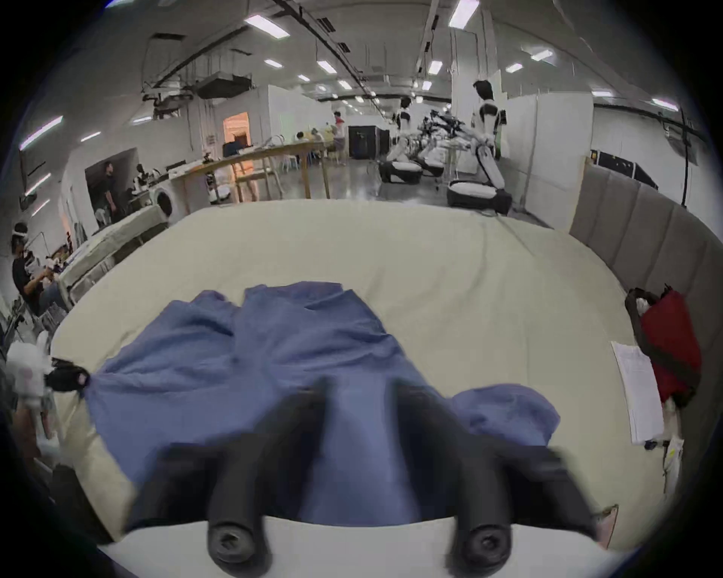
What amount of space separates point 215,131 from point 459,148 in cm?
751.8

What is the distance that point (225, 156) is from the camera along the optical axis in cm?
175.4

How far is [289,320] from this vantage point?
27.2cm

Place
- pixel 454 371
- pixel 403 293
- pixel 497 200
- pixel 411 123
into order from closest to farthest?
pixel 454 371 < pixel 403 293 < pixel 497 200 < pixel 411 123

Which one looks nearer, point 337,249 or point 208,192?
point 337,249

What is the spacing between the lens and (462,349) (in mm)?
250

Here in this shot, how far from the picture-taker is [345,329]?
0.851ft

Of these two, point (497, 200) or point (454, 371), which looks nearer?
point (454, 371)

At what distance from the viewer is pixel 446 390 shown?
20.8 cm

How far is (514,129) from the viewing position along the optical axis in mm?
2009

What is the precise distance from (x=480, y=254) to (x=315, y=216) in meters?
0.51

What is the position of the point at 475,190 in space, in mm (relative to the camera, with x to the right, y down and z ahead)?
(1120, -973, 1766)

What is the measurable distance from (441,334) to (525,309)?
18.1cm

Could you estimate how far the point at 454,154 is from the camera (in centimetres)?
291.3

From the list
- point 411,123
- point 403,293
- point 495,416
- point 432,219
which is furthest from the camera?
point 411,123

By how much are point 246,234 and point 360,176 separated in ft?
13.33

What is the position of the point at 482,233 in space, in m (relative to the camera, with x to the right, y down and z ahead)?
(0.354, -0.162, 0.545)

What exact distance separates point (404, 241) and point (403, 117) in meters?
3.24

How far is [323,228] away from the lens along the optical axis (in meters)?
0.58

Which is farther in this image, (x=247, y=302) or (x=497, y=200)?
(x=497, y=200)

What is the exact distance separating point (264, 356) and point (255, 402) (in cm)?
9.1

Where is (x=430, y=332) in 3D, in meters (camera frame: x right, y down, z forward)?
(0.093, 0.059, 0.275)

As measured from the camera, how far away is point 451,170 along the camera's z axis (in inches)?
134.26
